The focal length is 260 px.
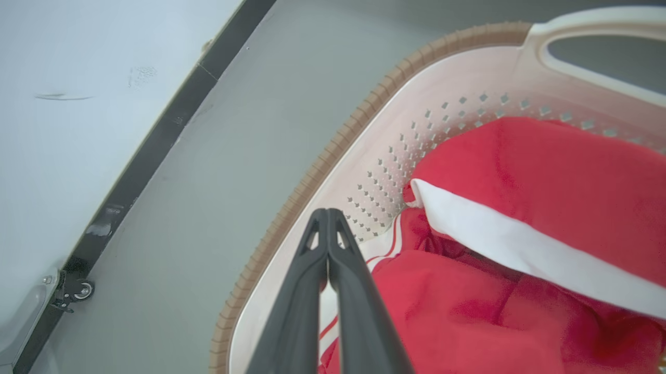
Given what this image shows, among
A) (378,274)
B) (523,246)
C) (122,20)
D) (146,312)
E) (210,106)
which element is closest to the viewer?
(523,246)

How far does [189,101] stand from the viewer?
0.48m

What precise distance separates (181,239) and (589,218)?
48.6cm

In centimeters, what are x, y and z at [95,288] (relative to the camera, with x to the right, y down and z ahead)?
(-47.0, 17.8, 47.6)

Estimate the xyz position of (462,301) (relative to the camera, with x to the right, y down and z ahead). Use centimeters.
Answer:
(8.5, 6.8, 16.3)

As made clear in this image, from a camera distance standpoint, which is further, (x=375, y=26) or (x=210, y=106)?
(x=210, y=106)

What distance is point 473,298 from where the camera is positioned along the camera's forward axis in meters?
0.16

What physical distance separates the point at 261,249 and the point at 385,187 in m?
0.12

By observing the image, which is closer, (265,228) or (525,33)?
(525,33)

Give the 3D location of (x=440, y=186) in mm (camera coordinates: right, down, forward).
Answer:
(80, -9, 187)

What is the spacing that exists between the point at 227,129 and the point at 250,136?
58mm

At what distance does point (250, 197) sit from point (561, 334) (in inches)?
14.43

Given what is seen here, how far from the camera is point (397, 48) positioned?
0.36m

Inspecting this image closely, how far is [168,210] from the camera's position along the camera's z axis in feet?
1.48

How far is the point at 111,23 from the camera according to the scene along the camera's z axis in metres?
0.34

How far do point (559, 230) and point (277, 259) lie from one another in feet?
0.54

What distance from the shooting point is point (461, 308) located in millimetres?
160

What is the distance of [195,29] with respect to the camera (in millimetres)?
423

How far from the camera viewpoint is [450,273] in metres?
0.18

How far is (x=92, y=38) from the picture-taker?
33.7 cm

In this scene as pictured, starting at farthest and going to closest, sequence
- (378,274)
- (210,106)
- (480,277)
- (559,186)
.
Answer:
(210,106) → (378,274) → (480,277) → (559,186)

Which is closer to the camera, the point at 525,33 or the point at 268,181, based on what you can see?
the point at 525,33

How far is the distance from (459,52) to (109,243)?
660 mm
